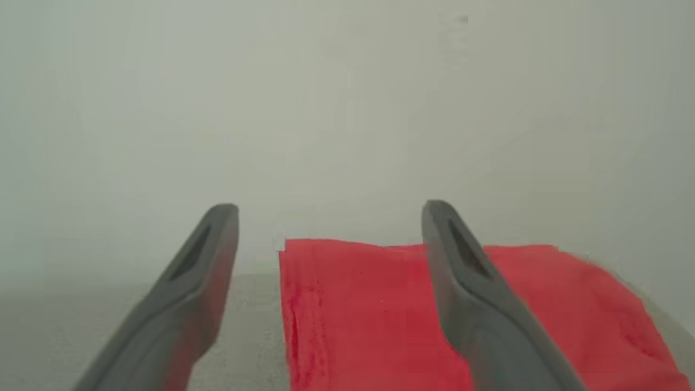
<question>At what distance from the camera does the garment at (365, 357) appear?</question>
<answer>0.237 m</answer>
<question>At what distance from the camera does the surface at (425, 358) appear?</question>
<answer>0.240 m</answer>
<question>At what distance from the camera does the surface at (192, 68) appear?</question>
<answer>0.487 m</answer>
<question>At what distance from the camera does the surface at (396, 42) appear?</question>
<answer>0.492 m</answer>
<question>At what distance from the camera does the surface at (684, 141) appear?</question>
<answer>0.553 m</answer>
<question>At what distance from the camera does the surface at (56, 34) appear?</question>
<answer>0.468 m</answer>
